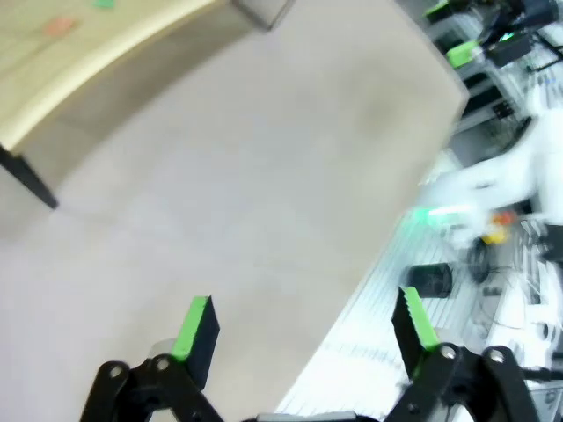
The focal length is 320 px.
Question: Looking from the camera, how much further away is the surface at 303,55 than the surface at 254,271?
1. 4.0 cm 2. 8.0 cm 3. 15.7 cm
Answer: 2.

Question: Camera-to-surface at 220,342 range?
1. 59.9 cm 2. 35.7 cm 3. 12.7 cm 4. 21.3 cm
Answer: 2.

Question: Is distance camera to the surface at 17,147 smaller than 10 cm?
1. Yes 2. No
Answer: 2.

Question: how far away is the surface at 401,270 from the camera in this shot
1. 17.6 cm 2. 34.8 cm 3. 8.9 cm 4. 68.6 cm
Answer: 4.

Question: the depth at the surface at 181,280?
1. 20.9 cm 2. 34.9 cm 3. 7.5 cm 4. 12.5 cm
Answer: 2.

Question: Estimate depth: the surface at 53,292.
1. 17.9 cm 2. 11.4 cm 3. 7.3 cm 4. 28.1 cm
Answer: 4.

